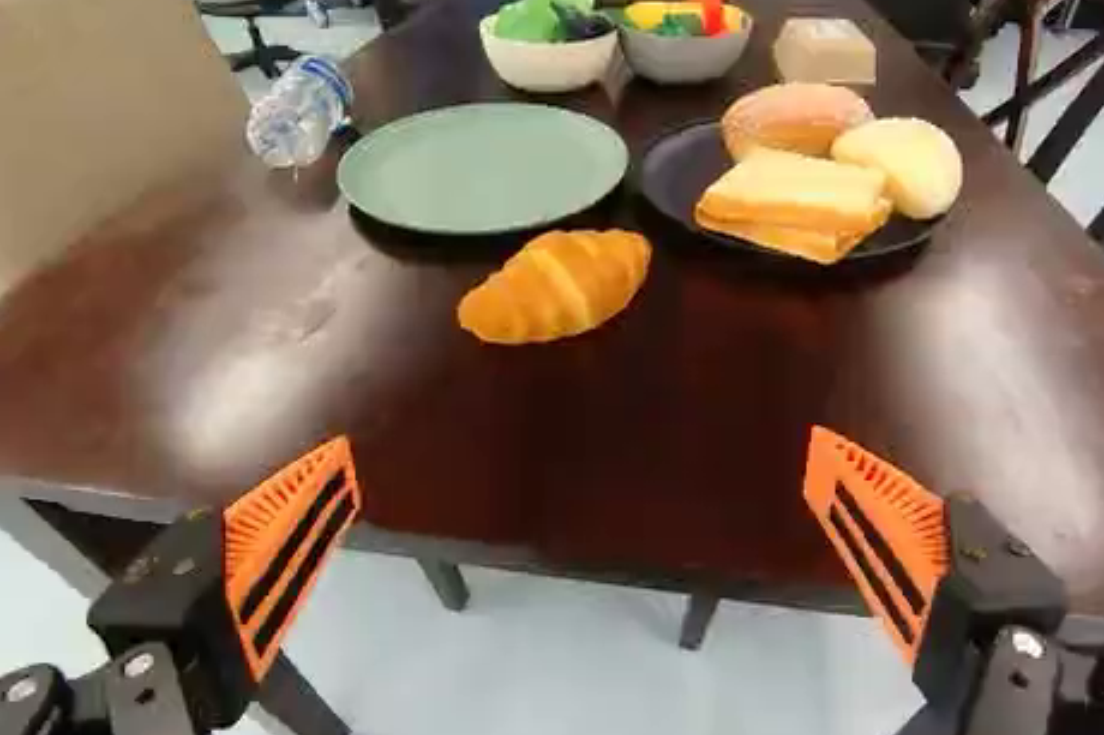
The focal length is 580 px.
(1) Along the camera axes (x right, y forward, z up), how far is the orange-brown croissant from the camera in each direction? Give signed values in mm.
Solution: (-18, 343, 24)
(2) Output the position of the sandwich relative to the camera: x, y, z in mm, axes x right, y forward, z up.
Solution: (137, 388, 84)
